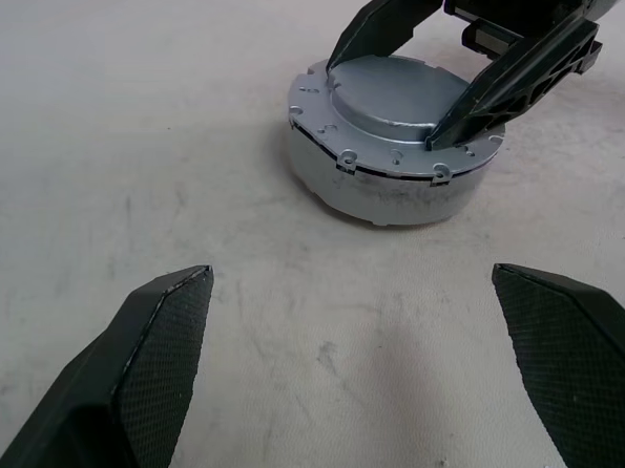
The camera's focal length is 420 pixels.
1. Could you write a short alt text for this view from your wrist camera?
A round metal part sits on a worn, pale surface as another gripper's dark jaws reach over it, with two textured fingers in the foreground.
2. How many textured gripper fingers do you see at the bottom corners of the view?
There are two textured fingers, one at each bottom corner.
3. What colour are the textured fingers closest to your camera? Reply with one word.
Black
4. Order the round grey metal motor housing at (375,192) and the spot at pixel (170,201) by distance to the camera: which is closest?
The round grey metal motor housing at (375,192)
